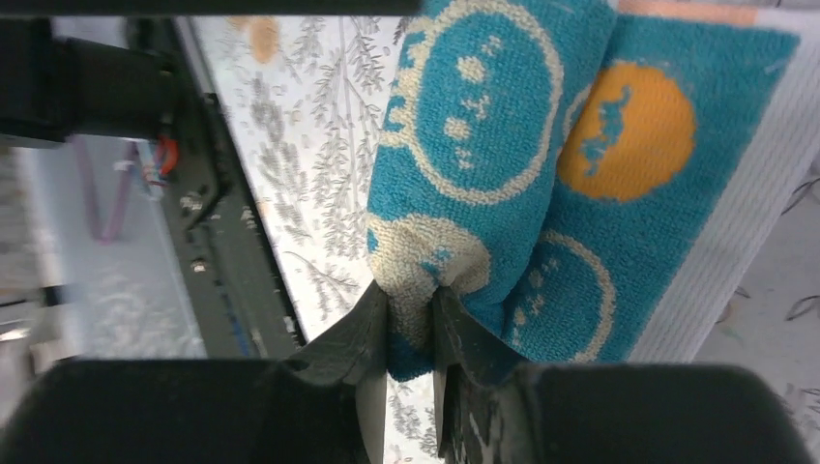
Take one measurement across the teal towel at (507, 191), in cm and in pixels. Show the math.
Real span ≈ 9.3 cm
Endpoints: (374, 167), (701, 226)
Span in pixels = √((701 − 374)² + (226 − 167)²) = 332 px
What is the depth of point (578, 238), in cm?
12.9
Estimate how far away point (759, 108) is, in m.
0.105
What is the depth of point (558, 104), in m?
0.114
